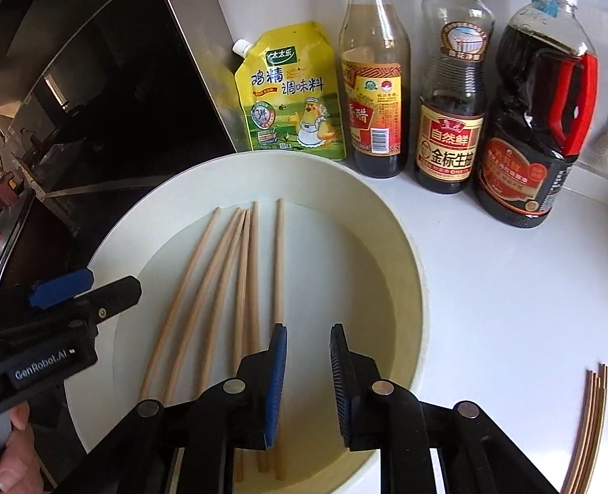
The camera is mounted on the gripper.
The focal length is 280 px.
[request] How far away does the spot at pixel (323, 134) sit from the point where this was shot (cm)? Round it. Write numbers in words.
[reply] Thirty-one centimetres
[request] How far away does the spot at pixel (209, 142) sit from the point where this was shot (cm)? Round it. Write numbers in words.
[reply] Thirty-two centimetres
[request] How far away does the spot at pixel (210, 80) sit from the point where this was shot (cm)? Round it. Write numbers in words.
[reply] Twenty-five centimetres
